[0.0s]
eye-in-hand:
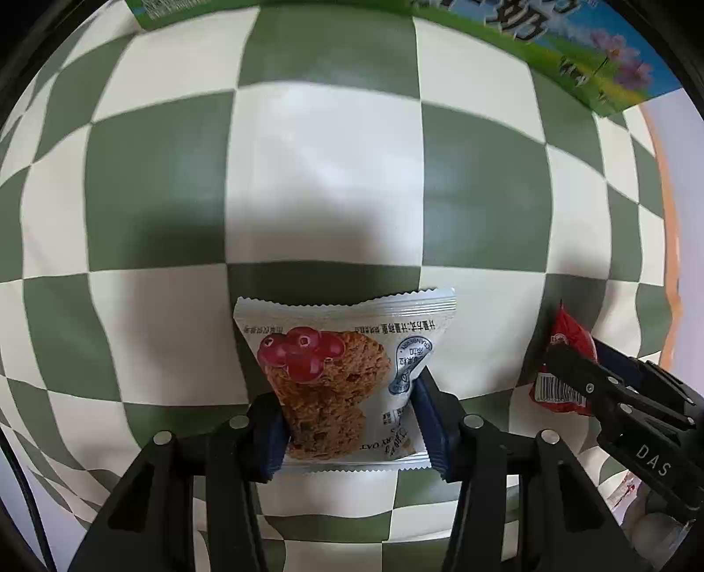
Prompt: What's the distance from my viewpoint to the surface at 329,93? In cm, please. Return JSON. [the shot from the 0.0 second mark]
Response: {"value_cm": 9.1}

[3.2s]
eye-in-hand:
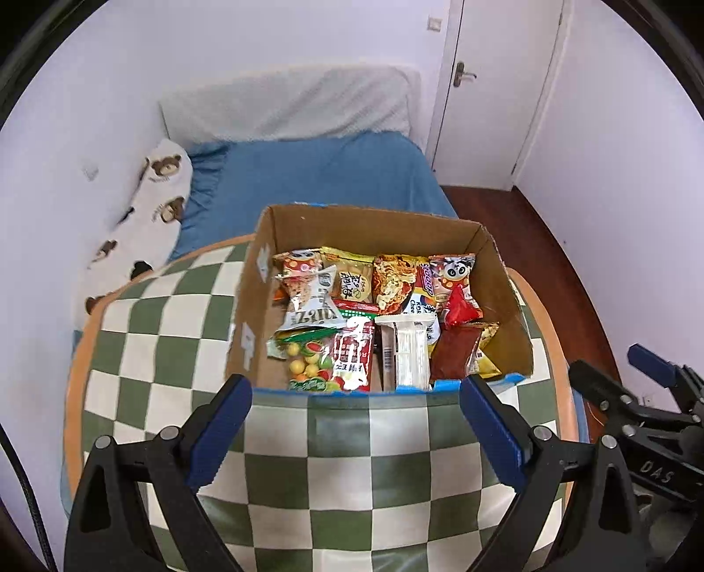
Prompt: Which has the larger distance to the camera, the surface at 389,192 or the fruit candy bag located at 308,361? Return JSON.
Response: {"value": "surface at 389,192"}

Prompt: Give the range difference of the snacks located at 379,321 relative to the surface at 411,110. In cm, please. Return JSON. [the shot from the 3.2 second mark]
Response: {"value_cm": -92.3}

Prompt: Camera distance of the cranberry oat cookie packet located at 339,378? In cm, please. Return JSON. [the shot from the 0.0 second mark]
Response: {"value_cm": 9.2}

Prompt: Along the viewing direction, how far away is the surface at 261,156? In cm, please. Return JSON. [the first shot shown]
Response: {"value_cm": 9.5}

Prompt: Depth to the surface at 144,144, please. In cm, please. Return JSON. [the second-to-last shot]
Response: {"value_cm": 8.1}

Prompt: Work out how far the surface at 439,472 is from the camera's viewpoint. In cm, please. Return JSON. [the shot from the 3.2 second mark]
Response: {"value_cm": 28.0}

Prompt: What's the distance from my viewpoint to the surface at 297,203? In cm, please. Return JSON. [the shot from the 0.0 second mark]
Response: {"value_cm": 10.2}

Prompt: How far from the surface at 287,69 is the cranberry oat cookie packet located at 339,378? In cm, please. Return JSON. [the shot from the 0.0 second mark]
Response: {"value_cm": 12.9}

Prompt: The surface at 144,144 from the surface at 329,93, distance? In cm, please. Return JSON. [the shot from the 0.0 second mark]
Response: {"value_cm": 8.7}

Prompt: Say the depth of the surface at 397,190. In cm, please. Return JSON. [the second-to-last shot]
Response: {"value_cm": 10.8}

